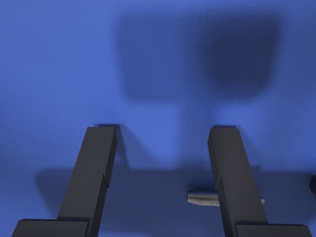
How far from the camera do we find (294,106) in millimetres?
102

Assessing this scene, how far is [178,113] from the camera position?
106 millimetres

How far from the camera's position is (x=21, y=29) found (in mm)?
83

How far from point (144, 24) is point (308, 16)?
0.182ft

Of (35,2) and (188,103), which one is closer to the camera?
(35,2)

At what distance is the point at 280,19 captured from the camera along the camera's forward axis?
0.261 feet

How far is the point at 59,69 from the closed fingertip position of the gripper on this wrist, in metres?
0.051

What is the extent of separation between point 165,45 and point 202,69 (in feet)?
0.057

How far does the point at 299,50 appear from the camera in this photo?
0.086 m

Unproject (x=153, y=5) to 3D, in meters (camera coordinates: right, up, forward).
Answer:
(-0.001, 0.038, 0.078)

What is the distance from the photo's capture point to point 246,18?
0.261ft

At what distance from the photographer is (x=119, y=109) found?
0.105 metres

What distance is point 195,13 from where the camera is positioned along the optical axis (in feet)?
0.259

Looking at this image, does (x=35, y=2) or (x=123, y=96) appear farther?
(x=123, y=96)

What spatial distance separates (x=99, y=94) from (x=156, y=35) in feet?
0.116

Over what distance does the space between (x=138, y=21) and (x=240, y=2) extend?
0.034 m

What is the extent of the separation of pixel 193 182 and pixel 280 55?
0.084 meters

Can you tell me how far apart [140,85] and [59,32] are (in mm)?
35

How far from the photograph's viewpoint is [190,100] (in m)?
0.101

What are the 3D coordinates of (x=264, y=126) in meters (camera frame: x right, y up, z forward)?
(0.050, -0.004, 0.110)

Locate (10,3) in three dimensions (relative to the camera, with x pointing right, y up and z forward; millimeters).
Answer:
(-49, 38, 78)

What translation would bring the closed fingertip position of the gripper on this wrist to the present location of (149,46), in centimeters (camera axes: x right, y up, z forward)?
(-0.5, 3.4, -2.0)
